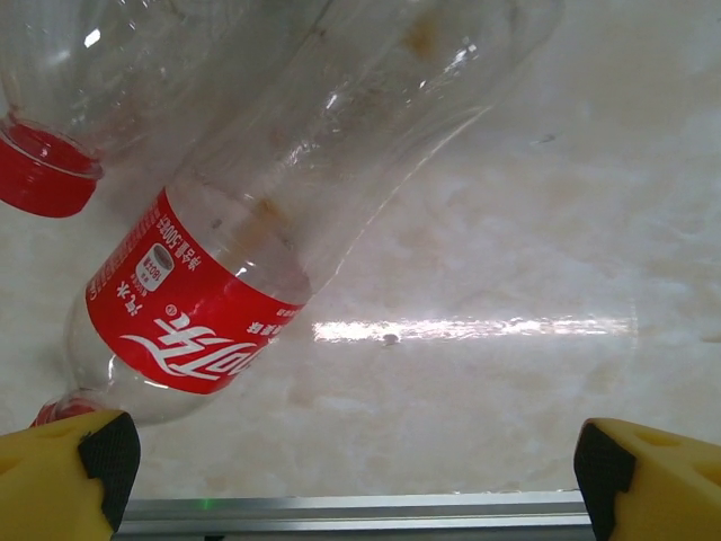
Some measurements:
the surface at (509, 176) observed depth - 18 centimetres
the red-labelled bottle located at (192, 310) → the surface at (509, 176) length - 13 centimetres
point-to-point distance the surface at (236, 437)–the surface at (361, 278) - 10 centimetres
